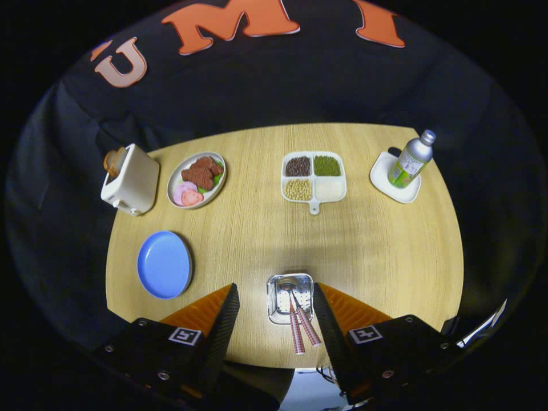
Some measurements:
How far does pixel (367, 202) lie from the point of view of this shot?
~0.377 m
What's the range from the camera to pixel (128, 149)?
~0.447 m
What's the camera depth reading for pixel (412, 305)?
~0.251 m
